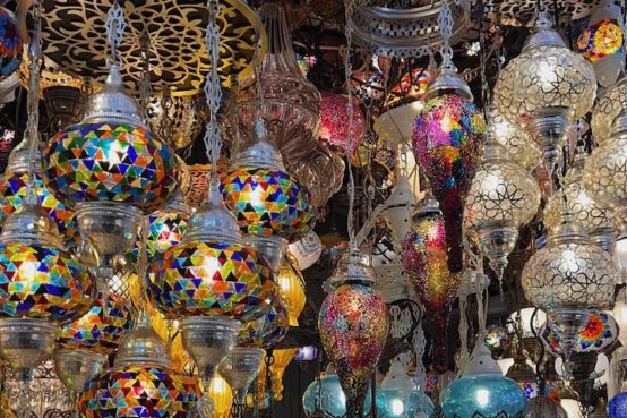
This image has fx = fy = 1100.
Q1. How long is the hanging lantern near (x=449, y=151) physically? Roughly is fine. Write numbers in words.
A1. one foot

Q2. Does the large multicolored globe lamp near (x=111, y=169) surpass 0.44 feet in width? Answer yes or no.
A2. yes

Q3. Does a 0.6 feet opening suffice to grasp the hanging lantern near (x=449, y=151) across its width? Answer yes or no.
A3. yes

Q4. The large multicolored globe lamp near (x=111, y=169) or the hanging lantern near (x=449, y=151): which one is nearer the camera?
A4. the large multicolored globe lamp

